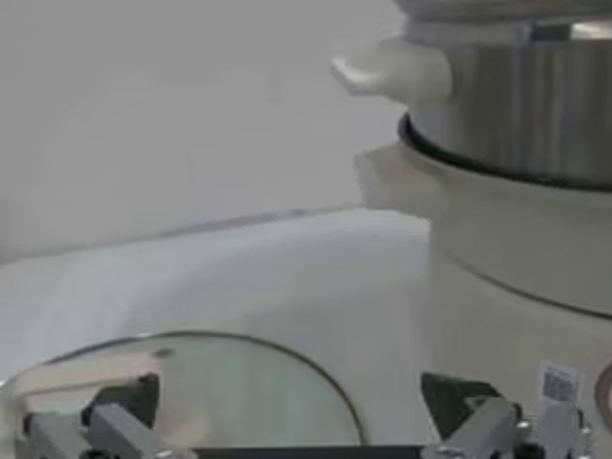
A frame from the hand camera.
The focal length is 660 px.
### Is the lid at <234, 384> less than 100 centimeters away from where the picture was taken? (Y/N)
Y

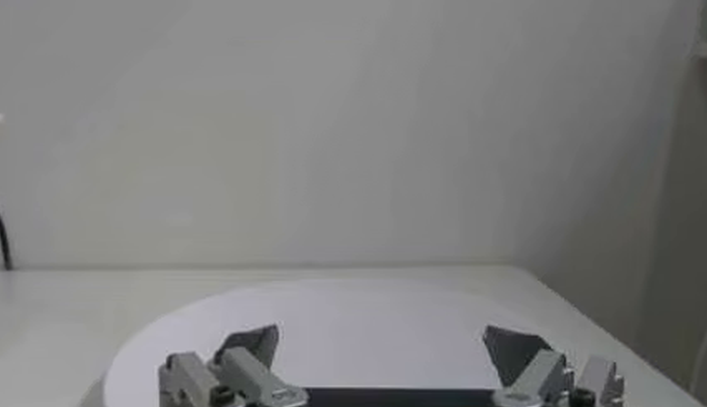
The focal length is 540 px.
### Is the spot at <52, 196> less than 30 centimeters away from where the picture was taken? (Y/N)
N

